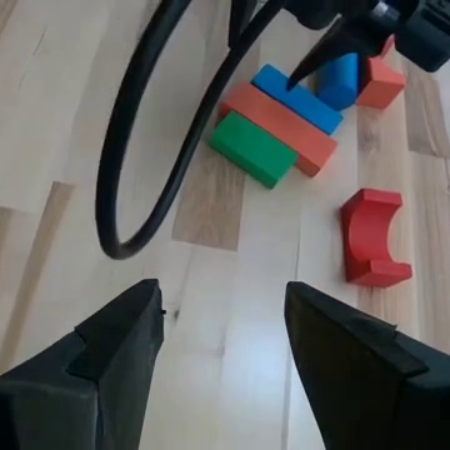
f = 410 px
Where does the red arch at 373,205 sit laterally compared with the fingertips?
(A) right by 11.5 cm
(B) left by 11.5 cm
A
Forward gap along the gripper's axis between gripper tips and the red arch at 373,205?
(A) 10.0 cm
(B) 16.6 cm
B
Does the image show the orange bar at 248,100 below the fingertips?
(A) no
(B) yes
A
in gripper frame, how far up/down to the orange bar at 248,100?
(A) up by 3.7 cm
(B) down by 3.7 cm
A
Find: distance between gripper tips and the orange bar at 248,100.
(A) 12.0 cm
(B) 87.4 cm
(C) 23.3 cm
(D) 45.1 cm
C
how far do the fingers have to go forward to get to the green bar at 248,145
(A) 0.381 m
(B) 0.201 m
B
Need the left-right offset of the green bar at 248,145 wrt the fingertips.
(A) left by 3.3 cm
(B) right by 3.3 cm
B
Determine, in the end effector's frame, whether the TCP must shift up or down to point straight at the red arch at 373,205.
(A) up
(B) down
B
